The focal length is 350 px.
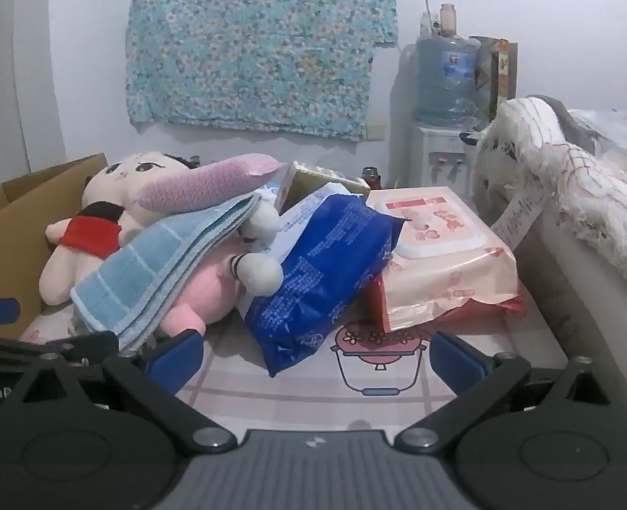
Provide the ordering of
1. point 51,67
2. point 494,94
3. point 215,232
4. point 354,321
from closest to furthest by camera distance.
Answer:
point 215,232 < point 354,321 < point 51,67 < point 494,94

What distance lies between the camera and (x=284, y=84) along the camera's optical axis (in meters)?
1.720

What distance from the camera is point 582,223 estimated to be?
19.3 cm

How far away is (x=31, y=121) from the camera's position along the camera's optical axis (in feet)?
3.900

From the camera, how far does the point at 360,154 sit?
6.185 ft

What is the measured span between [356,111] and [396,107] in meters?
0.219

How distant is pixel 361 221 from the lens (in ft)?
0.756

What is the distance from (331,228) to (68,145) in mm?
1647

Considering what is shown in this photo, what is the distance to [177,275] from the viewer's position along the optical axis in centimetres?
19.5

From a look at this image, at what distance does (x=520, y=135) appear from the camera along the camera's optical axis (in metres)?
0.289

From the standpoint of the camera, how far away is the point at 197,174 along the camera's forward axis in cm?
23.3

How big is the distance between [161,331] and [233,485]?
171 mm

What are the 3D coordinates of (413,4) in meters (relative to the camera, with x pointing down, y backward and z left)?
(-1.262, -1.383, -0.505)

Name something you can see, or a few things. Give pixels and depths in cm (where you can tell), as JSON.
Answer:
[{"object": "water jug", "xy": [448, 78]}, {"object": "blue packet", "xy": [320, 273], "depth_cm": 23.1}, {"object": "wipes pack", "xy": [443, 264], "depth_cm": 24.9}, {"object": "pink plush toy", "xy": [211, 292], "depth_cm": 22.2}]

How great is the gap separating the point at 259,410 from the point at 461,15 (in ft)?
6.232

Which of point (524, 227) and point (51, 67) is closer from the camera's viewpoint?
point (524, 227)

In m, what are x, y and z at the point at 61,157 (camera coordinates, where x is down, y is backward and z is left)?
(-0.457, -1.297, 1.190)

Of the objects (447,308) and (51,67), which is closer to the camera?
(447,308)
